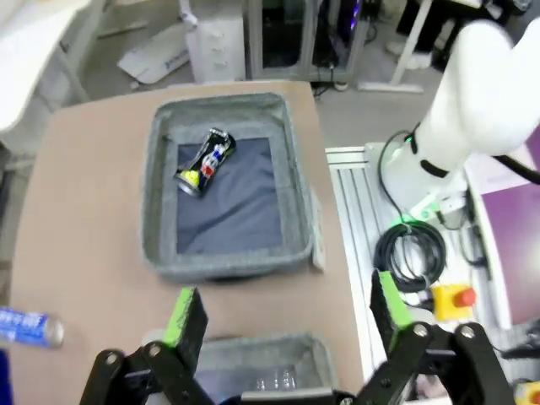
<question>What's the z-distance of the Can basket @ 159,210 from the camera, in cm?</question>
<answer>45.9</answer>
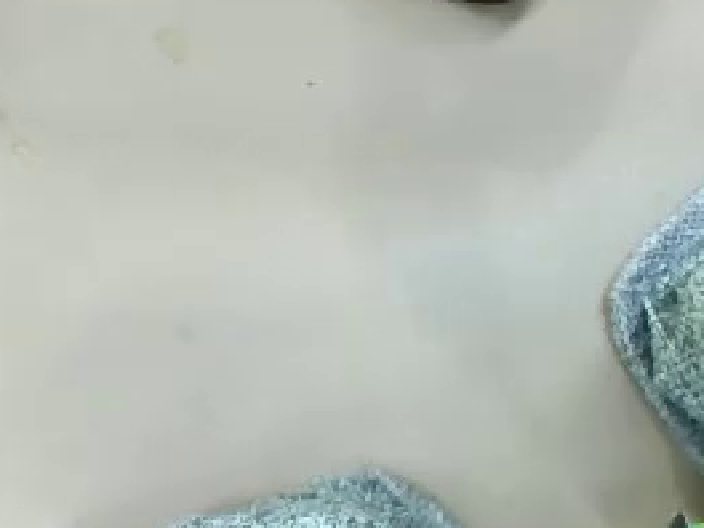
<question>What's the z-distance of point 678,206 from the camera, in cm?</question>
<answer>24.5</answer>
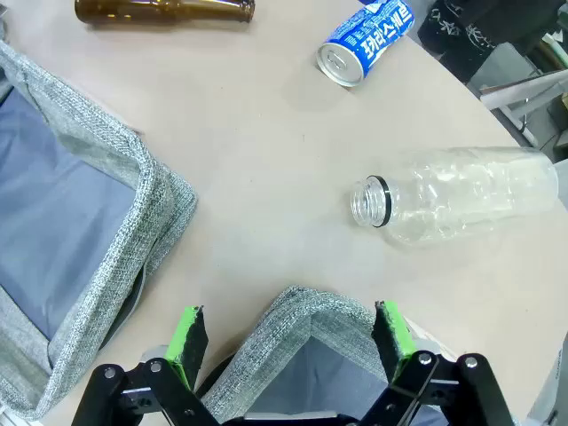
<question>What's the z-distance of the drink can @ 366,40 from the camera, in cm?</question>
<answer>26.2</answer>
